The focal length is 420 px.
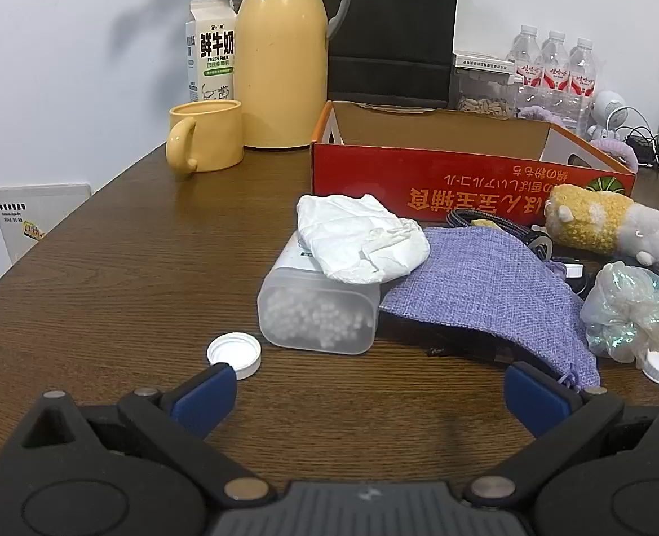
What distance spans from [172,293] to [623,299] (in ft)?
0.95

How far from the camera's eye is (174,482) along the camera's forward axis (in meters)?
0.06

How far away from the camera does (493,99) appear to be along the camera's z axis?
62.6cm

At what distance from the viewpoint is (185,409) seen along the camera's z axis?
0.11 meters

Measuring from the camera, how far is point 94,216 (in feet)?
1.28

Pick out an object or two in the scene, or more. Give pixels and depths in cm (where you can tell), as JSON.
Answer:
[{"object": "white crumpled cloth", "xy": [356, 238], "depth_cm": 23.7}, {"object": "iridescent plastic bag", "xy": [627, 309], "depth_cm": 19.1}, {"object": "yellow thermos", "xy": [283, 55], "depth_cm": 50.2}, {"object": "red cardboard box", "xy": [464, 179], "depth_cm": 34.9}, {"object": "clear cotton-swab container", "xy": [317, 315]}, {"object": "yellow-white plush hamster", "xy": [616, 222], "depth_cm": 28.7}]

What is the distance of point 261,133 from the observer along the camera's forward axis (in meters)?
0.55

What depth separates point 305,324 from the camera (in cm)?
22.3

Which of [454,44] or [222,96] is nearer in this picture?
[222,96]

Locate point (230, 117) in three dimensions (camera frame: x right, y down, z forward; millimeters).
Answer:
(-122, -181, 478)

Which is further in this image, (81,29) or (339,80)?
(81,29)

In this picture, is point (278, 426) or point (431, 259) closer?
point (278, 426)

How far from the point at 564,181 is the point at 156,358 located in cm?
36.2

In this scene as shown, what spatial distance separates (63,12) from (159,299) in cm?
88.7

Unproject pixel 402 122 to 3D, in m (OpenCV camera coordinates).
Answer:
(0.096, -0.196, 0.537)

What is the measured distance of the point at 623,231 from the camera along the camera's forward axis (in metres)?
0.28

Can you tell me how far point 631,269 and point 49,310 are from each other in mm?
392

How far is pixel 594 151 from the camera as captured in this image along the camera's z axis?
40.7 cm
